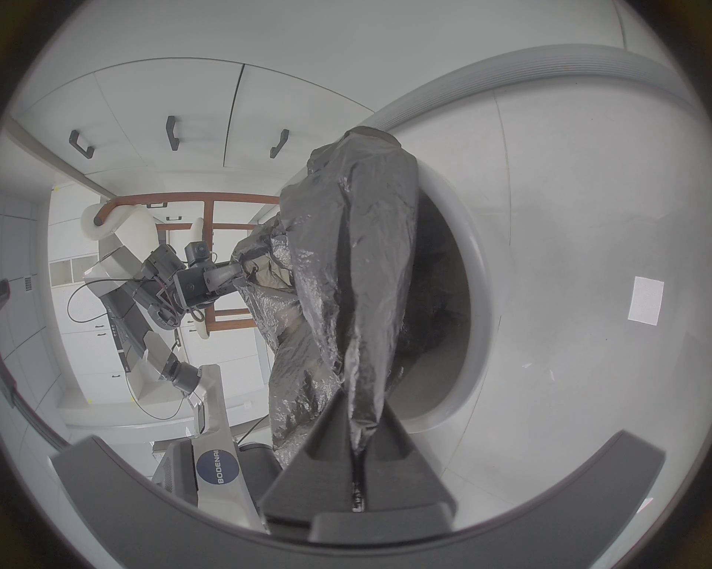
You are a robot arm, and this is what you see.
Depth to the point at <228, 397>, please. about 158.0 centimetres
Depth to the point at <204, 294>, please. about 22.7 centimetres
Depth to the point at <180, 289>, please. about 19.7 centimetres
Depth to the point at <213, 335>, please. about 144.3 centimetres
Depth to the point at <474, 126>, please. about 23.5 centimetres
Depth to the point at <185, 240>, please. about 118.5 centimetres
